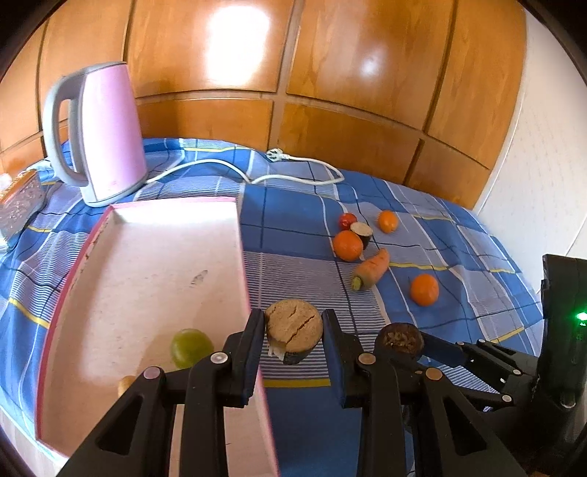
Euclidean distance the pink tray seen at (x=154, y=257) to the surface at (x=167, y=94) (millimetres):
401
the green fruit seen at (x=190, y=347)/the surface at (x=390, y=101) closer to camera:
green fruit seen at (x=190, y=347)
closest between the surface at (x=197, y=340) and the pink tray seen at (x=154, y=257):
surface at (x=197, y=340)
Euclidean the surface at (x=226, y=319)–the green fruit seen at (x=190, y=347) (millimetres):
53
